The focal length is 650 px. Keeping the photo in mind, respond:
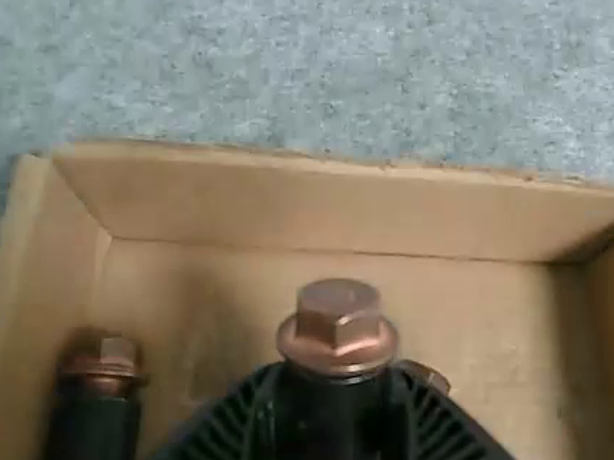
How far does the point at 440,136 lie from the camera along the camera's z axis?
0.674ft

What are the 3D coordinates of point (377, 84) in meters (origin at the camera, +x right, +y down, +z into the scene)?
(0.023, -0.047, 0.213)

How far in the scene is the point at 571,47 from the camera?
0.742 feet

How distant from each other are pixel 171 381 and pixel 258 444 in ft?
0.205

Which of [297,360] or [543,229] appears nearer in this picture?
[297,360]

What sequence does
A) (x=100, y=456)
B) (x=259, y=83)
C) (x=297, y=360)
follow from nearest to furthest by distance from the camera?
(x=297, y=360)
(x=100, y=456)
(x=259, y=83)

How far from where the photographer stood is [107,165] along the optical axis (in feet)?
0.492

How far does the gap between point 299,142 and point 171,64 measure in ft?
0.157

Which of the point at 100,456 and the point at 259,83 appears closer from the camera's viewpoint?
the point at 100,456

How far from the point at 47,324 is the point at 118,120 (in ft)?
0.246

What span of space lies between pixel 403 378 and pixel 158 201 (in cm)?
7.6

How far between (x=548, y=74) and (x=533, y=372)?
0.107 meters

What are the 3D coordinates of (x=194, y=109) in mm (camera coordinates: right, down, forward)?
(-34, -37, 204)

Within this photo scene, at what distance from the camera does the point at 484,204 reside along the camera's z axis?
0.158 metres

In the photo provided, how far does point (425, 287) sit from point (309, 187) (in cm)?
4.8

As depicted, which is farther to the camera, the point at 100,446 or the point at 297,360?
the point at 100,446

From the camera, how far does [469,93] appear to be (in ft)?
0.702

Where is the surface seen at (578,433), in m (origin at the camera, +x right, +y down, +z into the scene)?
(0.070, 0.053, 0.162)

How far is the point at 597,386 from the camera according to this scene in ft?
0.550

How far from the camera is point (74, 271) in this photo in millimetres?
160

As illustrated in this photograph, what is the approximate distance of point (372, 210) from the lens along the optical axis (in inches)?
6.42

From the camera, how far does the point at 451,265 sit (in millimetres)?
182

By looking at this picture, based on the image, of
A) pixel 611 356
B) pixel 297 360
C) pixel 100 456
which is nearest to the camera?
pixel 297 360
